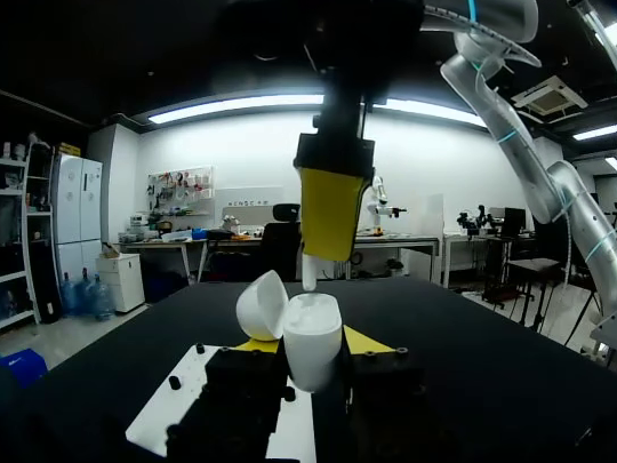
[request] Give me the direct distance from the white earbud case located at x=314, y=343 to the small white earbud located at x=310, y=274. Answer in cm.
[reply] 3.3
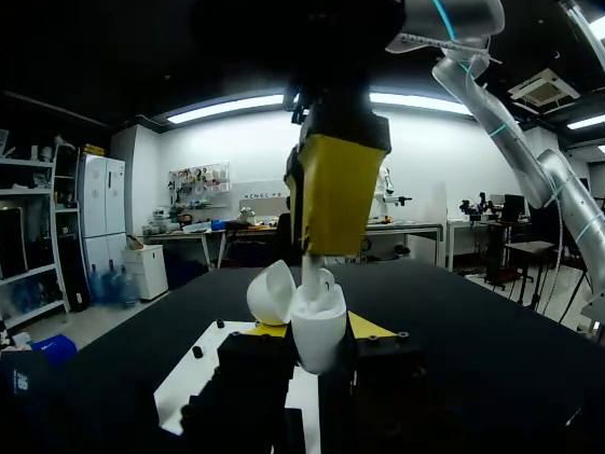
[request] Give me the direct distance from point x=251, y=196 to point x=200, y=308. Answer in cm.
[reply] 288.4
